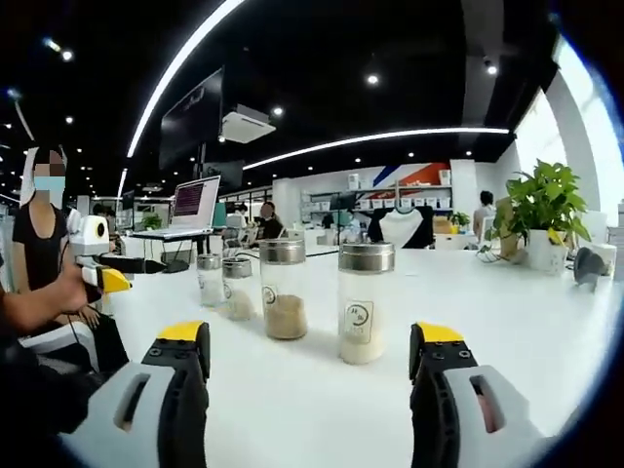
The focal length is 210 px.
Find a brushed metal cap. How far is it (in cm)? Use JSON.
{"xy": [358, 257], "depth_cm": 16.6}
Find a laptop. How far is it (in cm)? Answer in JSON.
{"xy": [196, 197], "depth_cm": 84.5}
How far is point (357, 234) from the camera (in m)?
4.516
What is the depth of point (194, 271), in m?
0.555
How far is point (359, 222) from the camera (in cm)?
490.9
